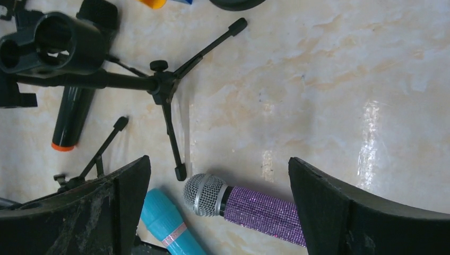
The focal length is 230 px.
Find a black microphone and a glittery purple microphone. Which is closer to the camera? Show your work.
Black microphone: at (97, 13), depth ~ 29.5 cm
Glittery purple microphone: at (249, 208), depth ~ 24.4 cm
Compare the depths: 24.4 < 29.5
Closer: glittery purple microphone
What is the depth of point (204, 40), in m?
0.287
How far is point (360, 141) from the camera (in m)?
0.235
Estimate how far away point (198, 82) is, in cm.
29.6
